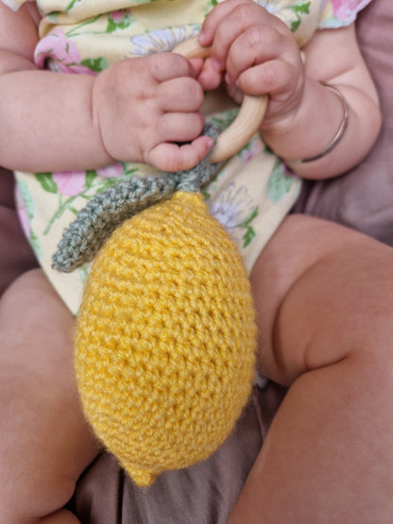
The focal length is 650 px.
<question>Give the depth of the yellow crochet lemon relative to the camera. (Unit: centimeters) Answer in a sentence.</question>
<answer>Measured from the camera, the yellow crochet lemon is 25.4 centimeters away.</answer>
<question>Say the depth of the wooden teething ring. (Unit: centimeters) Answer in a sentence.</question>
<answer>The distance from the camera to the wooden teething ring is 30.8 centimeters.</answer>
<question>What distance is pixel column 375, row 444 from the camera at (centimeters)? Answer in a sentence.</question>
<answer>Looking through the camera, pixel column 375, row 444 is about 27.7 centimeters away.</answer>
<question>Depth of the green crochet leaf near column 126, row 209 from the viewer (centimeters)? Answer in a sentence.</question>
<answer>In this image, the depth of the green crochet leaf near column 126, row 209 is roughly 28.7 centimeters.</answer>
